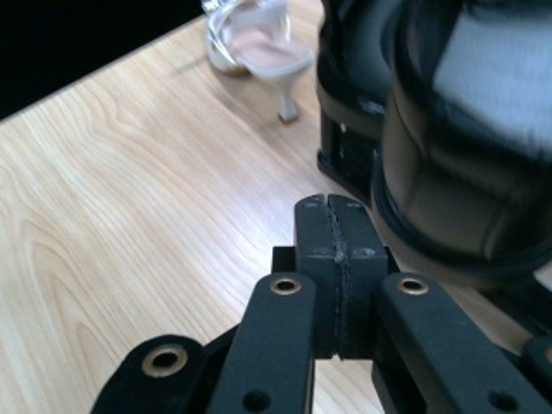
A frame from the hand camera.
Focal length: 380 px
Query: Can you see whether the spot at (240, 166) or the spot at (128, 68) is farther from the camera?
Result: the spot at (128, 68)
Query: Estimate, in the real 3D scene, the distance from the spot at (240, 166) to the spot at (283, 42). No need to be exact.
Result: 0.11 meters
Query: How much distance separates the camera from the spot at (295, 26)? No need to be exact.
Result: 0.44 meters
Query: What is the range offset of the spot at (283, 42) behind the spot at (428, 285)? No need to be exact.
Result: 0.25 meters
